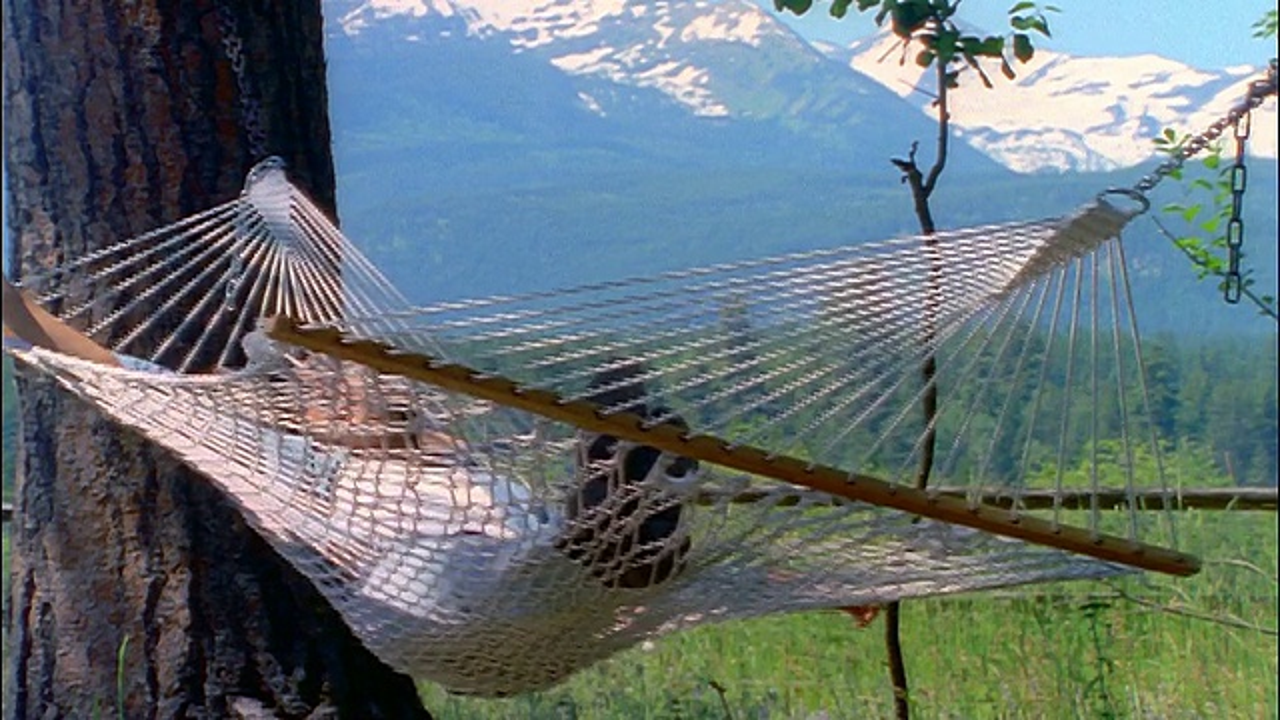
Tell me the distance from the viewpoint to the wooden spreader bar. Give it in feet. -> 10.7 feet
